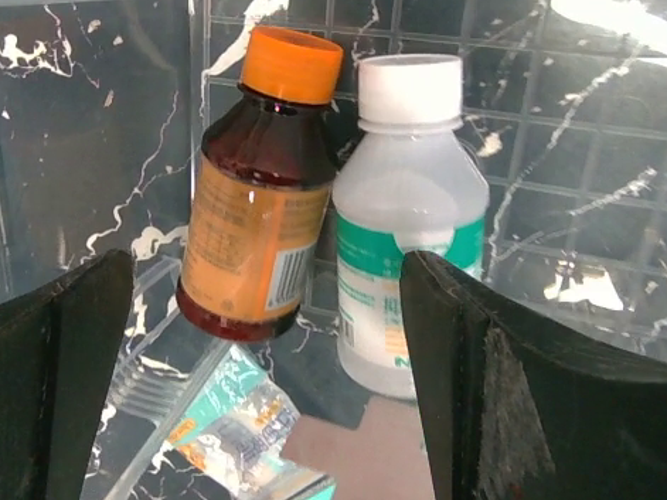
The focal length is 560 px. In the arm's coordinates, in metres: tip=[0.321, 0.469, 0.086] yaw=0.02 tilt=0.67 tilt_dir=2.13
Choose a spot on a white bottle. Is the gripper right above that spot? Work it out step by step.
White bottle: pixel (408, 220)
Spot straight below the gripper: (297, 227)
Offset right in the picture ≈ 0.033 m
Offset up in the picture ≈ 0.008 m
Picture right, in the arm's axes = (cos(yaw), sin(yaw)) = (cos(0.02), sin(0.02)) = (1.000, 0.020)
Picture up, in the arm's axes = (-sin(yaw), cos(yaw)) = (-0.020, 1.000)
Move = offset right * picture right + offset up * picture up = 0.033 * (1.000, 0.020) + 0.008 * (-0.020, 1.000) = (0.033, 0.009) m
Goal = tip + move = (0.321, 0.469) + (0.033, 0.009) = (0.354, 0.478) m
Length of the move = sqrt(0.033^2 + 0.009^2) = 0.034 m
Lined up (within 0.02 m)? 0.034 >= 0.02, so no
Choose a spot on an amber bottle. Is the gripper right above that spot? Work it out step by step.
Amber bottle: pixel (262, 184)
Spot straight below the gripper: (297, 227)
Offset right in the picture ≈ -0.010 m
Offset up in the picture ≈ 0.014 m
Picture right, in the arm's axes = (cos(yaw), sin(yaw)) = (cos(0.02), sin(0.02)) = (1.000, 0.020)
Picture up, in the arm's axes = (-sin(yaw), cos(yaw)) = (-0.020, 1.000)
Move = offset right * picture right + offset up * picture up = -0.010 * (1.000, 0.020) + 0.014 * (-0.020, 1.000) = (-0.010, 0.014) m
Goal = tip + move = (0.321, 0.469) + (-0.010, 0.014) = (0.311, 0.483) m
Length of the move = sqrt((-0.010)^2 + 0.014^2) = 0.017 m
Lined up (within 0.02 m)? 0.017 < 0.02, so yes
